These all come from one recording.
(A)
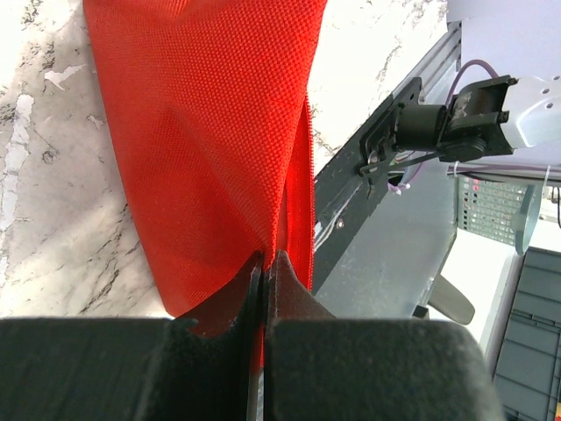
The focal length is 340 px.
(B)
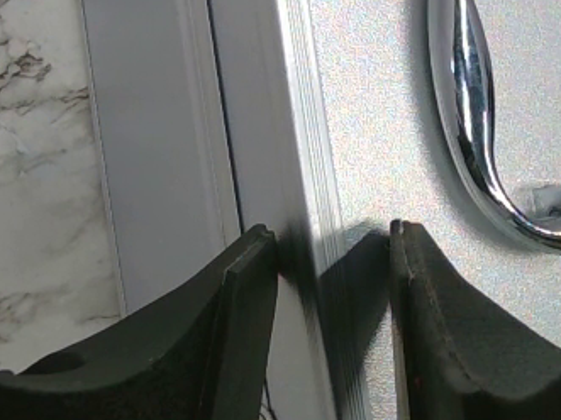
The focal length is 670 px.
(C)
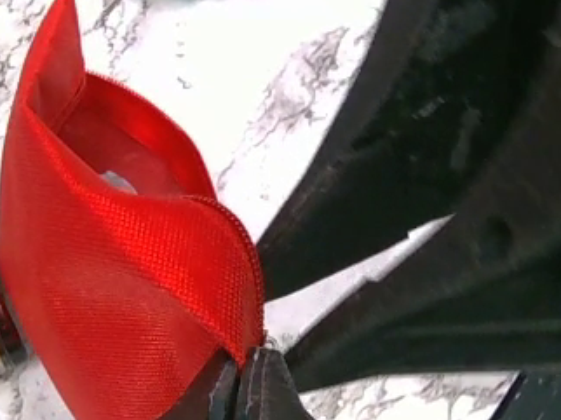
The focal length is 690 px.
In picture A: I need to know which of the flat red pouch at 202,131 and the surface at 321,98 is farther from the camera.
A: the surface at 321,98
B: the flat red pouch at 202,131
A
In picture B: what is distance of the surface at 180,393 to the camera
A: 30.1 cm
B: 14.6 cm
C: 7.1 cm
C
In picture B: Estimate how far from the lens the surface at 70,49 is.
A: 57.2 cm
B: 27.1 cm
B
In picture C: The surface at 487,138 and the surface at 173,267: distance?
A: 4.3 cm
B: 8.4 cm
B
